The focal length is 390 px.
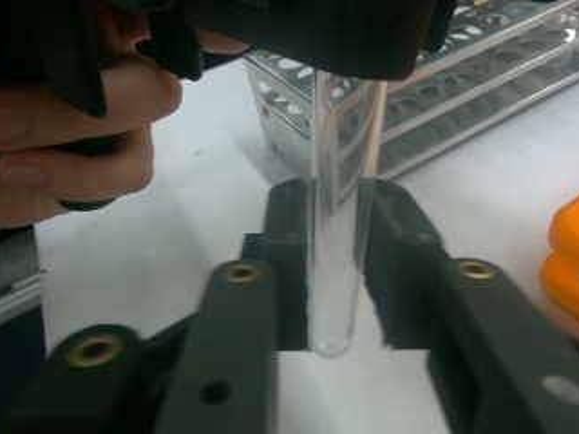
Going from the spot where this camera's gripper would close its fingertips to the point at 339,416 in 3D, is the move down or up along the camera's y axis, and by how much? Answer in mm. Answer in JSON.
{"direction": "down", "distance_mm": 75}

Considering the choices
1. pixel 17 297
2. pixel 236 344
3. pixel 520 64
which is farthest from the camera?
pixel 17 297

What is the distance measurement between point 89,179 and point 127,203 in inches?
6.16

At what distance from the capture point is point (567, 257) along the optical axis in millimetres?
147

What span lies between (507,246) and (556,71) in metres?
0.173

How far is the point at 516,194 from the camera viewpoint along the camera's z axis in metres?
0.229

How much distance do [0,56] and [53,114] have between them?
32 millimetres

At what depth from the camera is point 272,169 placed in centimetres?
29.0

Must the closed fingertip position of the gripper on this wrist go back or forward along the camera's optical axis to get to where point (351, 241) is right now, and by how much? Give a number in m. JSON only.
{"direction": "back", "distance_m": 0.026}

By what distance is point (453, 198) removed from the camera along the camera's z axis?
0.774 ft

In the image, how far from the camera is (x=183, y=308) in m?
0.214

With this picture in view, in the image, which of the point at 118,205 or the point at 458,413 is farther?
the point at 118,205

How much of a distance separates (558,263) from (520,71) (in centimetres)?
15.2

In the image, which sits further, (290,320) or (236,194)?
(236,194)

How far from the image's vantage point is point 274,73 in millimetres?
236

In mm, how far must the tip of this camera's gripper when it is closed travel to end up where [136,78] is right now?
88

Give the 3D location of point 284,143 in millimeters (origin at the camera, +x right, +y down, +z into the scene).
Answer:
(-3, -50, 268)

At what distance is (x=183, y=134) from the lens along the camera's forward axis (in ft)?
1.143

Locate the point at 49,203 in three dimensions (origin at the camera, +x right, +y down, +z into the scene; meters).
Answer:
(-0.095, -0.005, 0.159)

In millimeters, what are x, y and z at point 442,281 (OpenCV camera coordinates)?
(28, 12, 70)

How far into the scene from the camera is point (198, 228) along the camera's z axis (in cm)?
25.8

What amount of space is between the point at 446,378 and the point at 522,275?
5.88 inches

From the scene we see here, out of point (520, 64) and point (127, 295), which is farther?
point (520, 64)

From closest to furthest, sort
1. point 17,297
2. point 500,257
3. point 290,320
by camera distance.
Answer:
point 290,320 < point 500,257 < point 17,297

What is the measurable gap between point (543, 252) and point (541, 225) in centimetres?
2.0

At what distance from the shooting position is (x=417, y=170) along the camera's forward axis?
259 mm

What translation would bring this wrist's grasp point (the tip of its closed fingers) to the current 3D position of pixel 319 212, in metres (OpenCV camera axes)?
(-0.008, -0.007, -0.029)
